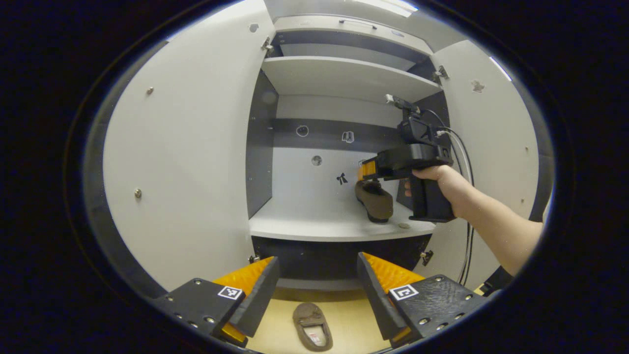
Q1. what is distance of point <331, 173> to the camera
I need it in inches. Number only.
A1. 21.2

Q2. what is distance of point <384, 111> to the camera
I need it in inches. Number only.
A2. 19.5

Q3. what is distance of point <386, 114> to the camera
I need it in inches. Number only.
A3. 19.6

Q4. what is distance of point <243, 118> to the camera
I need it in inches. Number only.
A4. 9.5

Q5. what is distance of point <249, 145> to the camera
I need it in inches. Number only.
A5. 12.8

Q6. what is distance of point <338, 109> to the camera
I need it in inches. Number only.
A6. 19.7

